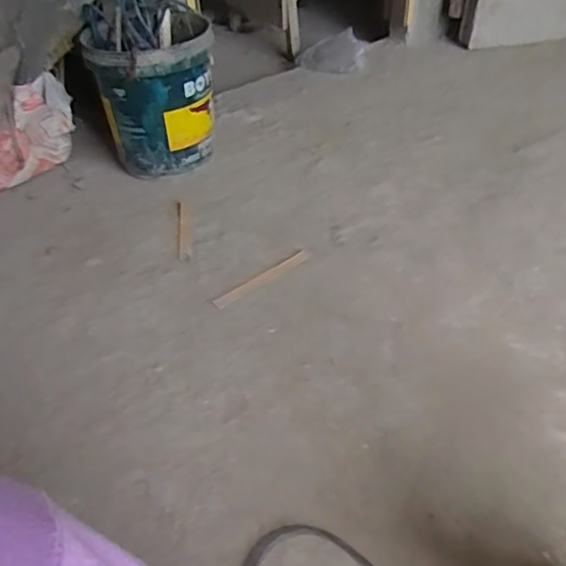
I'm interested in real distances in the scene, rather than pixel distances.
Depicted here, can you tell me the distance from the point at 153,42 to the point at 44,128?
0.402 m

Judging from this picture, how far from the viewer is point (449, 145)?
5.058 ft

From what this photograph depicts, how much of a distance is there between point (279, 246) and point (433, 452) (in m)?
0.581

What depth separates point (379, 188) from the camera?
1394 millimetres

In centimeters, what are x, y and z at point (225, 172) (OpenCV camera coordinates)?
(-15.6, -29.0, 155.3)

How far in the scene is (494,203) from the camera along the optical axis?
133.3 centimetres

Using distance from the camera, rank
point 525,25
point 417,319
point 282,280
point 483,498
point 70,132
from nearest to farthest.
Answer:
point 483,498 < point 417,319 < point 282,280 < point 70,132 < point 525,25

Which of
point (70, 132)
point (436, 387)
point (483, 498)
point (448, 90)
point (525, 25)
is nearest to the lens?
point (483, 498)

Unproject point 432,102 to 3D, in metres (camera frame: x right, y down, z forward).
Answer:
(0.452, -0.544, 1.809)

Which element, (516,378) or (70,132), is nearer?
(516,378)

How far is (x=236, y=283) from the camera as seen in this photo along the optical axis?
117.7 centimetres

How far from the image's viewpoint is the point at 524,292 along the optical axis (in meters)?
1.095

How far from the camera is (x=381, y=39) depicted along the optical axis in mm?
2301

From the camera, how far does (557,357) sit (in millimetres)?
974

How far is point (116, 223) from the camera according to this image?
1409 millimetres

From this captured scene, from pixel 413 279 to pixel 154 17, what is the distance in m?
1.026

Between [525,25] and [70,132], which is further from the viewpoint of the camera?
[525,25]

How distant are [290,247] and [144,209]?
411 millimetres

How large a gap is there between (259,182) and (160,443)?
2.670 feet

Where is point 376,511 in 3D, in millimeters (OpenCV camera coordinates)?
(128, 313, 760)

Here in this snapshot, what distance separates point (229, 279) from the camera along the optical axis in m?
1.202

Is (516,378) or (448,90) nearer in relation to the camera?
(516,378)

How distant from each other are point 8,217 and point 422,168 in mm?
1074
